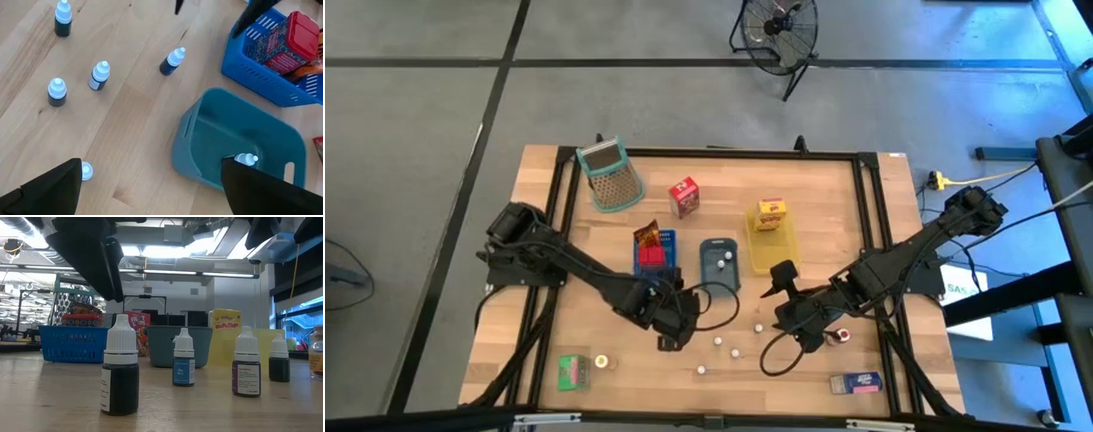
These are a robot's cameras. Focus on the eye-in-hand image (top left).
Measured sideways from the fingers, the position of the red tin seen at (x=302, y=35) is 0.208 m right.
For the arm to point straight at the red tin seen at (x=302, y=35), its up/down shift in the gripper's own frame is 0.062 m up.
